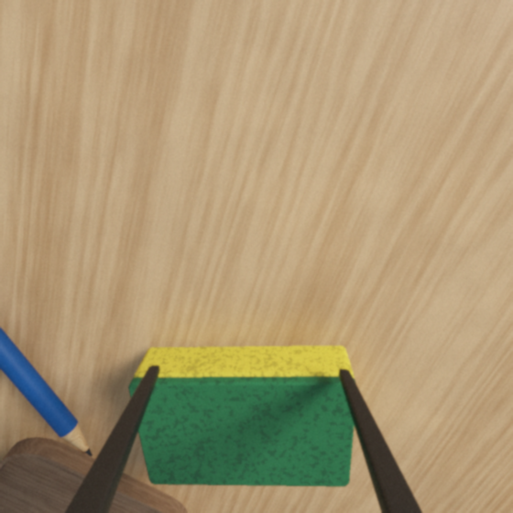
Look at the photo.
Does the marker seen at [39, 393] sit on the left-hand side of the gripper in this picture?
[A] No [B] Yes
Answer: B
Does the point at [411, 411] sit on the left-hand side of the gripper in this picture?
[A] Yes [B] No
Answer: B
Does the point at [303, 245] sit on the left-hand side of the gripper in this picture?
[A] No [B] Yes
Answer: A
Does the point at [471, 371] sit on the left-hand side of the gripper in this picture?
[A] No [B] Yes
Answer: A
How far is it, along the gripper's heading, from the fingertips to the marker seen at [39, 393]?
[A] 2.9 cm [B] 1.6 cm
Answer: A
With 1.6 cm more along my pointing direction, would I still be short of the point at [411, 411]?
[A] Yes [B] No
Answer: A
